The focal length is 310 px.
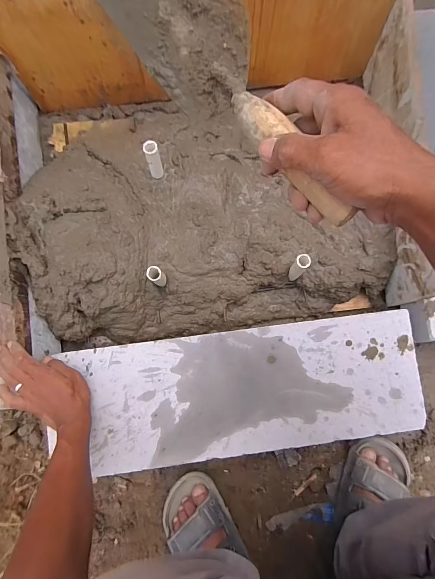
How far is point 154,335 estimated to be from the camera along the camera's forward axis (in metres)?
0.598

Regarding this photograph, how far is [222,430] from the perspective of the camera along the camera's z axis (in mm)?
464

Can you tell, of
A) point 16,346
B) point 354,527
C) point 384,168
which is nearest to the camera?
point 384,168

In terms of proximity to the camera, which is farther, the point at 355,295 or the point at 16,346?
the point at 355,295

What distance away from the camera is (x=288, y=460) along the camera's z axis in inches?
20.69

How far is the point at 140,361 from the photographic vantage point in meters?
0.495

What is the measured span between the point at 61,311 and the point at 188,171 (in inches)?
13.02

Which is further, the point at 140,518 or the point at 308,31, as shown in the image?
the point at 308,31

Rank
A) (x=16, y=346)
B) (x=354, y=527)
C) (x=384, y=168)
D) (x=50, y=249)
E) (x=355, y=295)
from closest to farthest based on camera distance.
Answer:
(x=384, y=168), (x=354, y=527), (x=16, y=346), (x=50, y=249), (x=355, y=295)

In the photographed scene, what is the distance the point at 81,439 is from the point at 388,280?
1.933ft

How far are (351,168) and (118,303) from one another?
0.431 meters

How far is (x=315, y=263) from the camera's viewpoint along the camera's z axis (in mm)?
573

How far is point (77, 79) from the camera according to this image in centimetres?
65.8

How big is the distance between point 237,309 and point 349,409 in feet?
0.868

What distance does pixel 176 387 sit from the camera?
1.592 feet

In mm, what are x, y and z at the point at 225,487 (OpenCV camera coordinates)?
(15, 365, 521)

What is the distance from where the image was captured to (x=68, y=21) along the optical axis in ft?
1.872

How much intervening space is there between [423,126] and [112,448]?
2.299 feet

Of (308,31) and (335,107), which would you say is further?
(308,31)

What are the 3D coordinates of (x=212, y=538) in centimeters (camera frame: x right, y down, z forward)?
(-0.9, 40.5, 44.7)

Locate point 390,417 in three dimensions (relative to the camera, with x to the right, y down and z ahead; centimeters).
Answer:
(27.9, 20.9, 46.8)

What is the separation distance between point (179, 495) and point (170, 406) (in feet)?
0.572

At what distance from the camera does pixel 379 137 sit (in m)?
0.212
